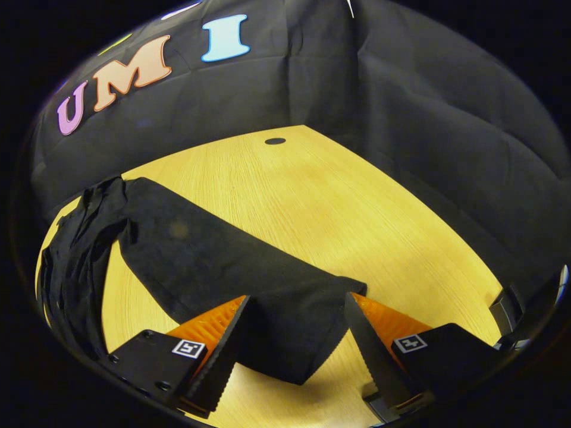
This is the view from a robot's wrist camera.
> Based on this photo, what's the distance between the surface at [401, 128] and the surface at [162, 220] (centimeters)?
74.4 cm
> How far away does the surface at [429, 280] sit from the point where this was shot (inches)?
5.9 in
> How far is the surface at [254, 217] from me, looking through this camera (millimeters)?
249 mm
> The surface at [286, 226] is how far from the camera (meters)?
0.231 m
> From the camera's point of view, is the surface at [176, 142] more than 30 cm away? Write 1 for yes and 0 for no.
1
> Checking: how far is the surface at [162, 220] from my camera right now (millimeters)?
245 mm
